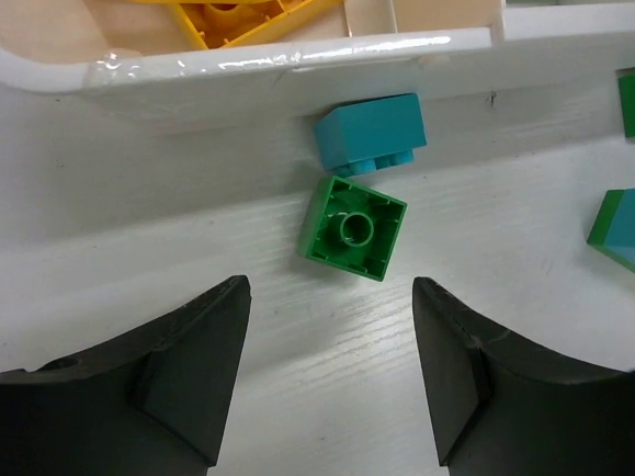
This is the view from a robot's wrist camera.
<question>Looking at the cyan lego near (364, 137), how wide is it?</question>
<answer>Around 2.5 cm</answer>
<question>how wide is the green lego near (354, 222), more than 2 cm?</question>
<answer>Yes</answer>
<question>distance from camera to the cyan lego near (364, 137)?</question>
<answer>Around 14.8 cm</answer>
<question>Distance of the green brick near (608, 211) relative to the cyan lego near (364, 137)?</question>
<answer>Around 14.5 cm</answer>
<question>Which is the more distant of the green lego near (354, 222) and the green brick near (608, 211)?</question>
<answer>The green brick</answer>
